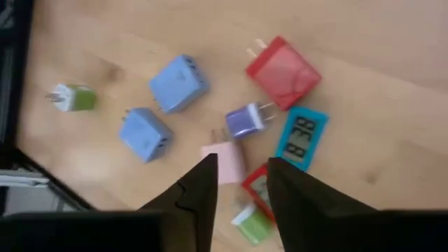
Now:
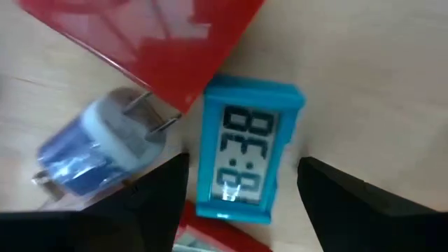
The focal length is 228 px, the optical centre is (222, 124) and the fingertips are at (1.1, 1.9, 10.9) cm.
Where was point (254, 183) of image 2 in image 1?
[302, 153]
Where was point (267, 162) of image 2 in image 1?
[309, 143]
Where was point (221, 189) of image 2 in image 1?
[287, 152]
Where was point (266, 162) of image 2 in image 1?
[309, 143]
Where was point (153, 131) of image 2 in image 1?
[266, 120]
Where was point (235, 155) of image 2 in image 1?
[297, 137]
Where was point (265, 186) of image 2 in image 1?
[307, 155]
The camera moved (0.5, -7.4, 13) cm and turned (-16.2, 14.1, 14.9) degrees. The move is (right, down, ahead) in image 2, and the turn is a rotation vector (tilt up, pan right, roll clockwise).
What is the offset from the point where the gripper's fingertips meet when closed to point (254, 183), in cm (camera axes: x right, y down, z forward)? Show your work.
Same point in image 1: (302, 153)
Lens distortion: small
Corrected for the turn = (302, 153) rotated by (16.2, -14.1, -14.9) degrees = (240, 75)
Disparity in y = 75 − 183 = -108 px
Pixels from centre = 75 − 124 = -49 px
Depth = (focal length × move down − pixels from centre × move ahead) ÷ disparity = (228 × (-7.4) − (-49) × 13) ÷ (-108) = (-1687.2 − (-637)) ÷ (-108) = -1050.2 ÷ (-108) = 9.7 cm
Right of the camera = (x − centre x) × depth ÷ focal length = (254 − 222) × 9.7 ÷ 228 = 1.4 cm
Down from the camera = (y − centre y) × depth ÷ focal length = (183 − 124) × 9.7 ÷ 228 = 2.5 cm
Offset = (right, down, depth) − fingertips = (1.4, 2.5, 9.7) − (1.1, 1.9, 10.9) = (0.3, 0.6, -1.2) cm
Between the fingers? yes
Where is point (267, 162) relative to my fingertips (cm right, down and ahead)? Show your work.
Same point in image 1: (309, 143)
Lens distortion: small
Corrected for the turn = (309, 143) rotated by (16.2, -14.1, -14.9) degrees = (244, 64)
Disparity in y = 64 − 162 = -98 px
Pixels from centre = 64 − 124 = -60 px
Depth = (focal length × move down − pixels from centre × move ahead) ÷ disparity = (228 × (-7.4) − (-60) × 13) ÷ (-98) = (-1687.2 − (-780)) ÷ (-98) = -907.2 ÷ (-98) = 9.3 cm
Right of the camera = (x − centre x) × depth ÷ focal length = (267 − 222) × 9.3 ÷ 228 = 1.8 cm
Down from the camera = (y − centre y) × depth ÷ focal length = (162 − 124) × 9.3 ÷ 228 = 1.6 cm
Offset = (right, down, depth) − fingertips = (1.8, 1.6, 9.3) − (1.1, 1.9, 10.9) = (0.7, -0.3, -1.6) cm
Between the fingers? yes
